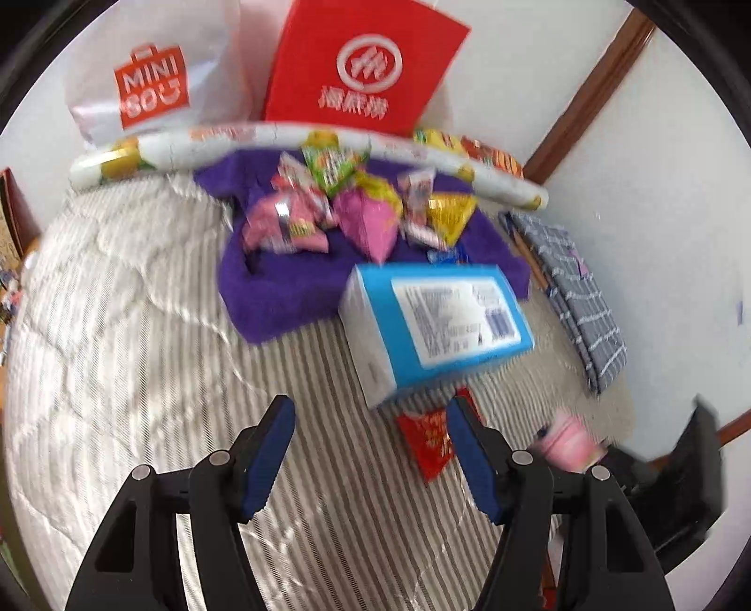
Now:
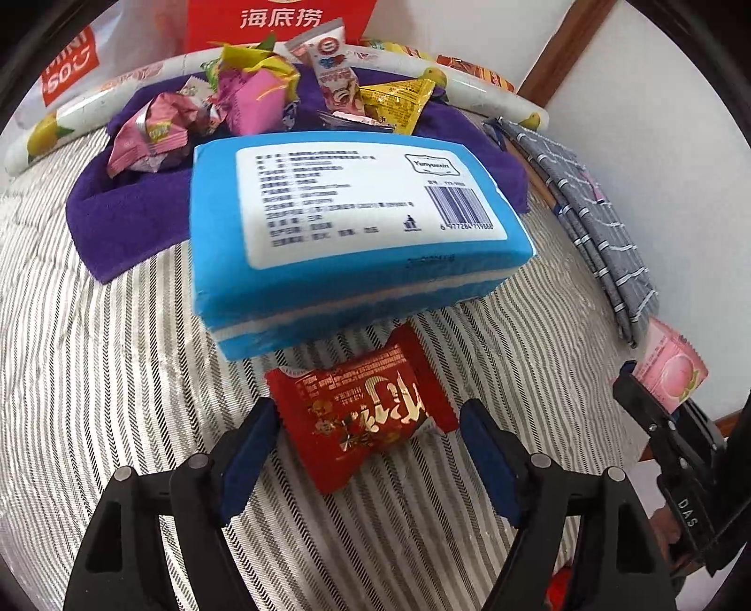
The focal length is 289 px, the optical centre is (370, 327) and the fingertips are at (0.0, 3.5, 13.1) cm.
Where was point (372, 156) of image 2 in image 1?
[457, 290]
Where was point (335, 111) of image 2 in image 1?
[410, 223]
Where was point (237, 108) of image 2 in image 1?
[363, 227]
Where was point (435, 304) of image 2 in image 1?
[473, 372]
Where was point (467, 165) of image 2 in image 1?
[501, 289]
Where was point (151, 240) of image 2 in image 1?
[295, 317]
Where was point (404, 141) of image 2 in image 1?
[468, 273]
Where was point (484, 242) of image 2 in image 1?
[510, 345]
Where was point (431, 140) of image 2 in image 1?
[479, 266]
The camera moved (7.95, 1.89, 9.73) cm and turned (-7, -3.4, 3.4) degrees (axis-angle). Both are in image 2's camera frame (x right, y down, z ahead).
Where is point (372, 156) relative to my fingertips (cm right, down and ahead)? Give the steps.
Same point in image 1: (457, 290)
Lens distortion: significant, but it mostly cancels in the depth
Corrected for the turn = (457, 290) rotated by (7, 3.4, -3.4) degrees = (475, 246)
Shift in x = 475 - 372 = 103 px
Pixels from centre = 475 - 370 = 105 px
Depth = (focal length * move right - pixels from centre * move ahead) / shift = (289 * 7.95 - 105 * 9.73) / 103 = (2297.55 - 1021.65) / 103 = 1275.9 / 103 = 12.4 cm
Right of the camera ≈ 0.1 cm
Down from the camera ≈ -8.4 cm
Offset = (right, down, depth) - fingertips = (0.1, -8.4, 12.4) - (0.0, 3.5, 13.1) = (0.1, -11.9, -0.7) cm
Would closing now pinch that exact spot? no
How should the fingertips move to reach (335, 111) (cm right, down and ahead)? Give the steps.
Same point in image 1: (410, 223)
Lens distortion: too large to triangulate
Estimated depth ≈ 17.9 cm
Right of the camera ≈ -2.7 cm
Down from the camera ≈ -16.9 cm
Offset = (right, down, depth) - fingertips = (-2.7, -16.9, 17.9) - (0.0, 3.5, 13.1) = (-2.7, -20.4, 4.8) cm
Would closing now pinch that exact spot? no
